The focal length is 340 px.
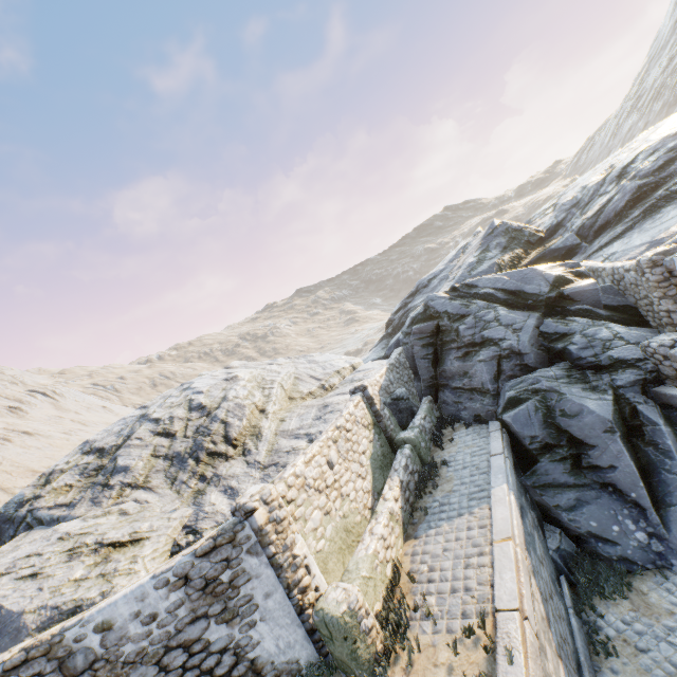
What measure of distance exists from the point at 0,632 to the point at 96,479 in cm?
609

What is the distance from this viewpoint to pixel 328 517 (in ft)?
24.6

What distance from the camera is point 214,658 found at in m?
5.73

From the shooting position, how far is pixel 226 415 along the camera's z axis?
1452cm

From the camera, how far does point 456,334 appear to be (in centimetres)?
1295

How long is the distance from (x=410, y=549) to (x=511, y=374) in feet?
20.6

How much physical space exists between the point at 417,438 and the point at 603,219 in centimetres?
1454

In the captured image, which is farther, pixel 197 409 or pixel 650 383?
pixel 197 409

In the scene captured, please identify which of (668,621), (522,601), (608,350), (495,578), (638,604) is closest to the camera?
(522,601)

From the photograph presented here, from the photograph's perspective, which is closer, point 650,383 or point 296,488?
point 296,488

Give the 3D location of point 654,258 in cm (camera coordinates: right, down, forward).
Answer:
(786, -199, 843)

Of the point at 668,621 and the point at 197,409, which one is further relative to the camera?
the point at 197,409

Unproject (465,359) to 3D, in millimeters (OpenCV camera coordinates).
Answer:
(4689, 759, 12453)

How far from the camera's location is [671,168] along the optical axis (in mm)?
15141

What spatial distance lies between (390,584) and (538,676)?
9.54 feet

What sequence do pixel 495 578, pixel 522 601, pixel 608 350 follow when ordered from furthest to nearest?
1. pixel 608 350
2. pixel 495 578
3. pixel 522 601

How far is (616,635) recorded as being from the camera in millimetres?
7203

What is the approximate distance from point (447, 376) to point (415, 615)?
8.85 metres

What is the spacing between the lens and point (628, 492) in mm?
8461

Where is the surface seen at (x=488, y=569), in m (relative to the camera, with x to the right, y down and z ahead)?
(2.76, 4.25, 6.23)

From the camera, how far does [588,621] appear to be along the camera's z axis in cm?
756

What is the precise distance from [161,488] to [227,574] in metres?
7.43

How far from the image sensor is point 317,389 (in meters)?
17.9
